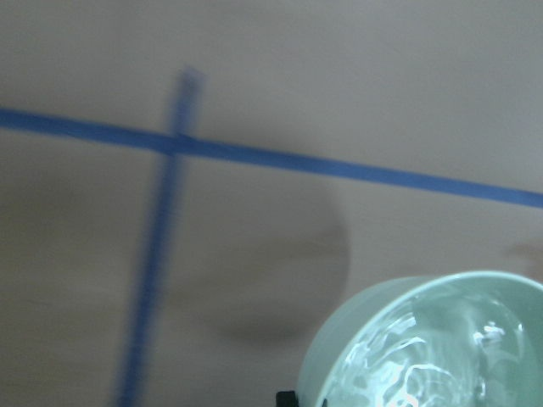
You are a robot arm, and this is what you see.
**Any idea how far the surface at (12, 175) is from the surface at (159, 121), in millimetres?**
76 mm.

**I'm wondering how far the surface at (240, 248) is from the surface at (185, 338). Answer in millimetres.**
59 mm.

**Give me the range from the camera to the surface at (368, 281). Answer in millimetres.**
247 mm.

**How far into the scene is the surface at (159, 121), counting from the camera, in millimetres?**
210 mm.

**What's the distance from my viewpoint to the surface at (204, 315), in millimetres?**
221 mm.

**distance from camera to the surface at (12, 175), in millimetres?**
194 mm.

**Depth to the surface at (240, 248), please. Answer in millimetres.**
225 mm.

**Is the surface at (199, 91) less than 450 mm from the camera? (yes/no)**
Yes.

